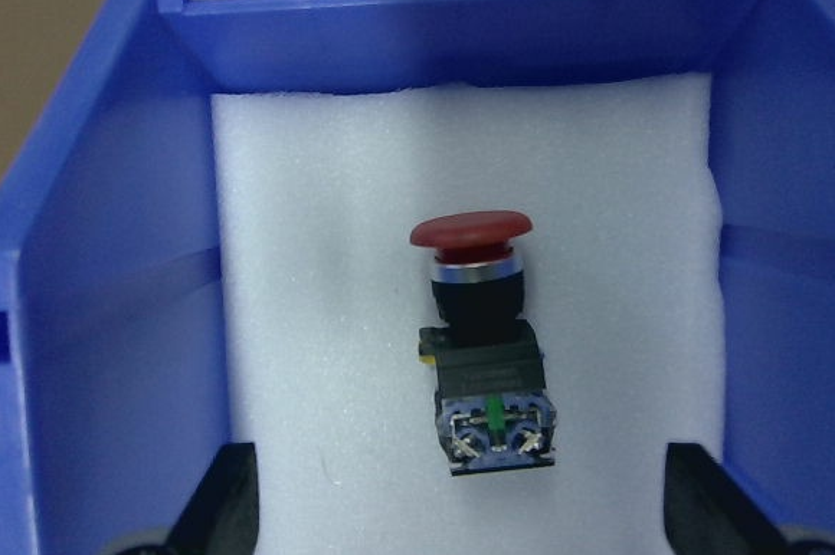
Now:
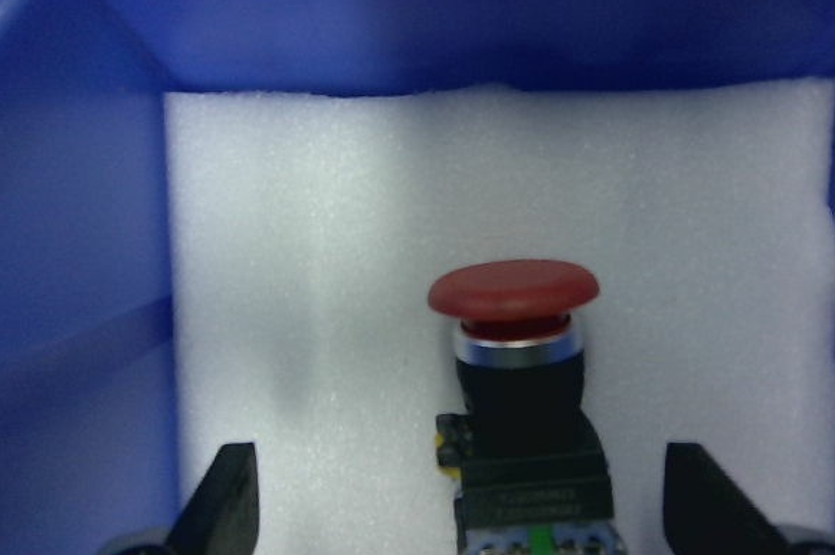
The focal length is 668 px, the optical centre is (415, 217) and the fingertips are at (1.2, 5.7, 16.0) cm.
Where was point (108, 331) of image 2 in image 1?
[173, 269]
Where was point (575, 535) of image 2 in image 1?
[518, 402]
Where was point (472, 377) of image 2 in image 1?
[442, 291]
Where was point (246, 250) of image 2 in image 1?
[275, 211]
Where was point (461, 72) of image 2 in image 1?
[431, 75]
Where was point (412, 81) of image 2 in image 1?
[395, 82]
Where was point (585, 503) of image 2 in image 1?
[524, 378]
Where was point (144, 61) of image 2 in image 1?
[198, 72]
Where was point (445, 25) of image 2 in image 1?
[417, 42]
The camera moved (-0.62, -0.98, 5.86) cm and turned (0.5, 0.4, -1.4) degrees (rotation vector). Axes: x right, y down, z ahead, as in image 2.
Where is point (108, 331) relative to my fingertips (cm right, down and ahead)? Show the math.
Match in image 1: (173, 269)
Lens distortion: small
Without the rotation = (173, 269) rotated by (-0.5, -0.4, 1.4) degrees = (166, 269)
Parallax in y = 269 - 331 = -62 px
Pixels from centre = 269 - 217 = 52 px
Depth = (focal length * move down - pixels from centre * move ahead) / parallax = (668 * (-0.98) - 52 * 5.86) / (-62) = (-654.64 - 304.72) / (-62) = -959.36 / (-62) = 15.5 cm
Right of the camera = (x - centre x) * depth / focal length = (108 - 415) * 15.5 / 668 = -7.1 cm
Down from the camera = (y - centre y) * depth / focal length = (331 - 217) * 15.5 / 668 = 2.6 cm
From the fingertips = (right, down, depth) - fingertips = (-7.1, 2.6, 15.5) - (1.2, 5.7, 16.0) = (-8.3, -3.1, -0.5) cm
Between the fingers? no
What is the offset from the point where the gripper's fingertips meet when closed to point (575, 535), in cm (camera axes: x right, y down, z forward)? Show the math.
Match in image 1: (518, 402)
Lens distortion: small
Without the rotation = (518, 402) rotated by (-0.5, -0.4, 1.4) degrees = (509, 411)
Parallax in y = 411 - 535 = -124 px
Pixels from centre = 411 - 217 = 194 px
Depth = (focal length * move down - pixels from centre * move ahead) / parallax = (668 * (-0.98) - 194 * 5.86) / (-124) = (-654.64 - 1136.84) / (-124) = -1791.48 / (-124) = 14.4 cm
Right of the camera = (x - centre x) * depth / focal length = (575 - 415) * 14.4 / 668 = 3.4 cm
Down from the camera = (y - centre y) * depth / focal length = (535 - 217) * 14.4 / 668 = 6.9 cm
From the fingertips = (right, down, depth) - fingertips = (3.4, 6.9, 14.4) - (1.2, 5.7, 16.0) = (2.2, 1.2, -1.6) cm
Between the fingers? maybe
